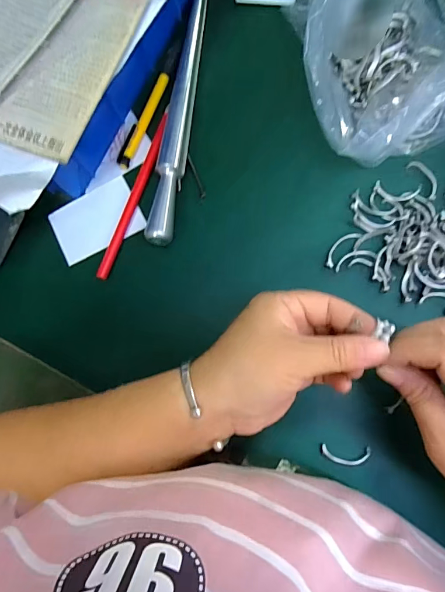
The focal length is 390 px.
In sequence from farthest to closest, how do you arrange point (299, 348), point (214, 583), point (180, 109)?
point (180, 109)
point (299, 348)
point (214, 583)

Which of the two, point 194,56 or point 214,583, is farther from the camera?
point 194,56

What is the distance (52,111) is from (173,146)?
100 mm

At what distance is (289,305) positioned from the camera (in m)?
0.238

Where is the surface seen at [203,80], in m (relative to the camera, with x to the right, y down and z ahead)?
(-0.017, -0.189, 0.346)

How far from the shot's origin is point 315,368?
0.716 ft

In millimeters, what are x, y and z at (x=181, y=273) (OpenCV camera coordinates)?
(-35, -19, 333)

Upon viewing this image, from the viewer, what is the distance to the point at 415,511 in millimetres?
277

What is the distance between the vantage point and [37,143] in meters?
0.249

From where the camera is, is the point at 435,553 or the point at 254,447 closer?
the point at 435,553

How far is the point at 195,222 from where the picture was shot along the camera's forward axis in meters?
0.331

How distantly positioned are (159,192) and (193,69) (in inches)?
4.57

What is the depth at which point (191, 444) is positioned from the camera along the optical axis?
0.231 metres

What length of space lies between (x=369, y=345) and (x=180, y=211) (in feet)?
0.623

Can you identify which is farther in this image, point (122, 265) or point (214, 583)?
point (122, 265)

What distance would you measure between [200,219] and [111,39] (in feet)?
0.452

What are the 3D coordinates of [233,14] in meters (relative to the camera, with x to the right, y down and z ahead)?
(0.010, -0.255, 0.358)

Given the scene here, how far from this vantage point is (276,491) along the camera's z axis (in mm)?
213

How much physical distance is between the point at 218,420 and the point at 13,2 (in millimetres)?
304

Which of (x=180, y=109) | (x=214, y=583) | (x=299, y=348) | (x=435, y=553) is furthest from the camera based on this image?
(x=180, y=109)

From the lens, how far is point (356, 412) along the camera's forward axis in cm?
30.6

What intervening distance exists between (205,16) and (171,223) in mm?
201

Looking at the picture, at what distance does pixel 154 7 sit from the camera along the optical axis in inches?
10.56
